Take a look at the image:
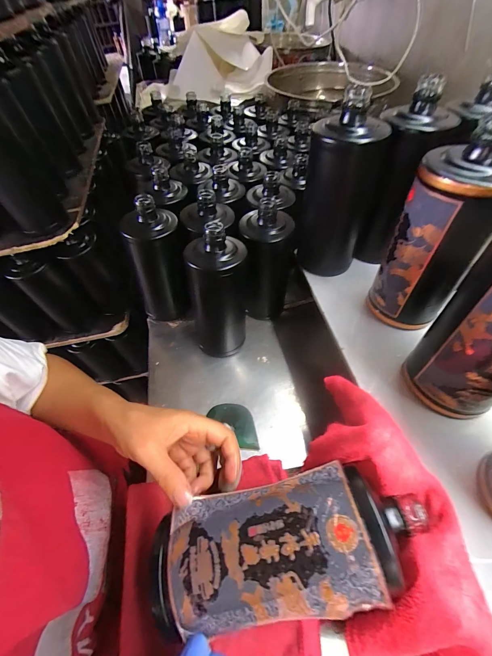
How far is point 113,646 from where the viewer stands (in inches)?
11.54

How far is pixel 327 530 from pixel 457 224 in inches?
10.40

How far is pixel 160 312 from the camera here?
1.583ft

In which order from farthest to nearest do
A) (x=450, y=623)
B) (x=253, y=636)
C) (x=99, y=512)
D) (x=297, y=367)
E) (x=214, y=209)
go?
(x=297, y=367)
(x=214, y=209)
(x=99, y=512)
(x=253, y=636)
(x=450, y=623)

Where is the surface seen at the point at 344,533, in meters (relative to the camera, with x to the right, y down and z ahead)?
(0.063, 0.133, 0.181)

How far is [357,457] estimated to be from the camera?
0.768ft

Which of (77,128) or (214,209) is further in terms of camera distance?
(77,128)

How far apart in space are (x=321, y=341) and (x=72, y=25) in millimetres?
1248

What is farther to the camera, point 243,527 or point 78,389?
point 78,389

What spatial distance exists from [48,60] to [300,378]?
2.729 ft

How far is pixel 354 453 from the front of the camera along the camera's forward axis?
0.775ft

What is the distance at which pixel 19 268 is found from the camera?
48.0cm

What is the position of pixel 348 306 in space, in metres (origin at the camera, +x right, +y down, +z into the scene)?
(0.132, -0.028, 0.360)

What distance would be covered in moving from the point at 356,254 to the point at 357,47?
3.241 ft

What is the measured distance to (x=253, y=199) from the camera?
1.450ft

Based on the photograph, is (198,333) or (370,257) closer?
(370,257)

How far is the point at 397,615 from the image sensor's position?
184 millimetres

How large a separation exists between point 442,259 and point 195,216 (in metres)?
0.299

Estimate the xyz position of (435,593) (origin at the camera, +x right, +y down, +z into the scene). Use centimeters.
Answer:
(11.8, 16.5, 17.5)

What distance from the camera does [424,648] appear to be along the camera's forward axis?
175 mm

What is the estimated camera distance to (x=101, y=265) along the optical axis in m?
0.567

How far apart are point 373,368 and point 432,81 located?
11.62 inches

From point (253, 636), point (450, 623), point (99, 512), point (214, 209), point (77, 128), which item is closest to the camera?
point (450, 623)
